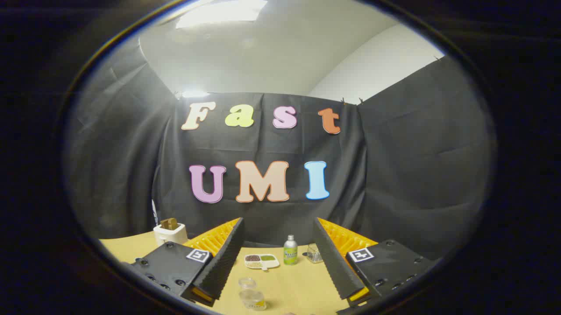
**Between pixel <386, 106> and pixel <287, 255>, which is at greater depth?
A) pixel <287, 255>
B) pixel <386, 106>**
B)

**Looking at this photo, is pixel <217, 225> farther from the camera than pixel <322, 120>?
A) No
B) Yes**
A)

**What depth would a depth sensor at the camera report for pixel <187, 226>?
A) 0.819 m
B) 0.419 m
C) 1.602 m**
A)

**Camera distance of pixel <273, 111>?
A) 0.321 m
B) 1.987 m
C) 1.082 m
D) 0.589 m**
C)

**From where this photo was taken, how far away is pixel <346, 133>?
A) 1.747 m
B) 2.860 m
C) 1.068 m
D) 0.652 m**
C)

